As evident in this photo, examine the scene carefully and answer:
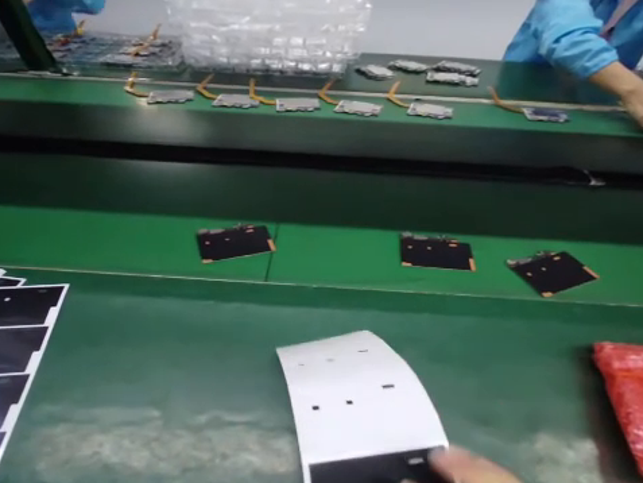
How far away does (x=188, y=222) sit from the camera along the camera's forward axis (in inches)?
22.83

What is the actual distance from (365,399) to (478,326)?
0.664ft

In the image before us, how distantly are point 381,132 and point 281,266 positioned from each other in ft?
1.488

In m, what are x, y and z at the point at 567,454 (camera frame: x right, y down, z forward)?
(0.221, 0.252, 0.403)

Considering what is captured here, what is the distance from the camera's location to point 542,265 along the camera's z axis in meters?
0.560

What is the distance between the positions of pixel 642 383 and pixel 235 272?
1.426 feet

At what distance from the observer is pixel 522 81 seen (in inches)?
47.16

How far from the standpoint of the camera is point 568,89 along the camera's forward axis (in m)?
1.150

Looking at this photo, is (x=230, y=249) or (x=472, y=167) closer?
(x=230, y=249)

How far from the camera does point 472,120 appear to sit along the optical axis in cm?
84.4

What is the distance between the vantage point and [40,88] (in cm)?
85.0

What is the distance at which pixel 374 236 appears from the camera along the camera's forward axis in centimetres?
57.7

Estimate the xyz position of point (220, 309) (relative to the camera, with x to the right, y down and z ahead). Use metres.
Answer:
(-0.112, 0.098, 0.472)

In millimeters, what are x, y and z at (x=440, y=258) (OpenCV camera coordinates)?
(155, 28, 555)

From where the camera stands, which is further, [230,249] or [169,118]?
[169,118]

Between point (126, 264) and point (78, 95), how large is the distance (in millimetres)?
606

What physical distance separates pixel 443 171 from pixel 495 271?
1.083 feet

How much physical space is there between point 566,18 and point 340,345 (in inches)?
41.23

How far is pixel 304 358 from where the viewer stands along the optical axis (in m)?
0.382

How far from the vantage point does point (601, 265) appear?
57.4cm
